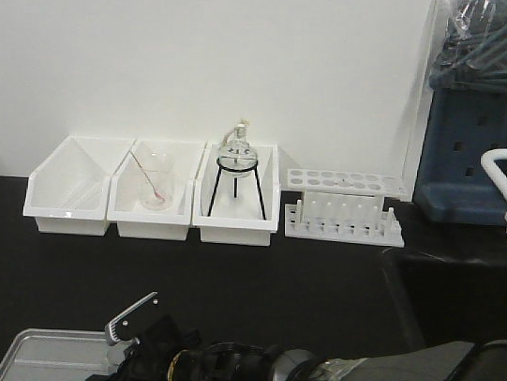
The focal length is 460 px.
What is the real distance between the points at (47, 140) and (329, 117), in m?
0.64
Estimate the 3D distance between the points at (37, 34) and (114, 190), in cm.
38.6
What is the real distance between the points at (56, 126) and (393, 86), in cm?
72.9
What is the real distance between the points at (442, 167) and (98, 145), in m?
0.73
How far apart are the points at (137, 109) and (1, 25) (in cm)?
32.7
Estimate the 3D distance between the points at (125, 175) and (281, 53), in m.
0.39
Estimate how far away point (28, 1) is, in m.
0.94
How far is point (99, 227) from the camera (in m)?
0.88
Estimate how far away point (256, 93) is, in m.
0.96
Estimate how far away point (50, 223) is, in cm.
89.2
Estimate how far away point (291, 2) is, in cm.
87.7
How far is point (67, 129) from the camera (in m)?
1.04
